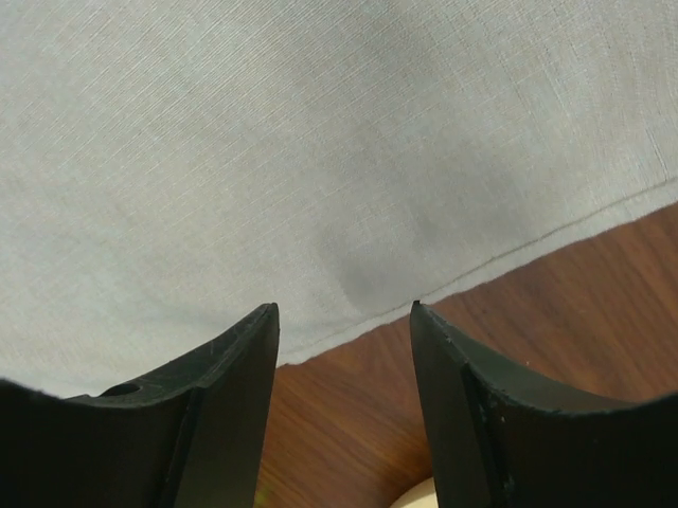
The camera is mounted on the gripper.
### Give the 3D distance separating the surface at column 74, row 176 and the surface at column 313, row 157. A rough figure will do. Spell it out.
One hundred sixteen millimetres

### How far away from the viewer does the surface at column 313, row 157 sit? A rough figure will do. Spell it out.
One hundred seventy-four millimetres

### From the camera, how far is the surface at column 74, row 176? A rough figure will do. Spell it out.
One hundred ninety-five millimetres

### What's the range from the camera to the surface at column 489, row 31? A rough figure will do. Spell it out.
One hundred forty-three millimetres

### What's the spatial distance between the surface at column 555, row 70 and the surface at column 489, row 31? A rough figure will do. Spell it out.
Twenty-seven millimetres

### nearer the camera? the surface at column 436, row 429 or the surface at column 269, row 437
The surface at column 436, row 429

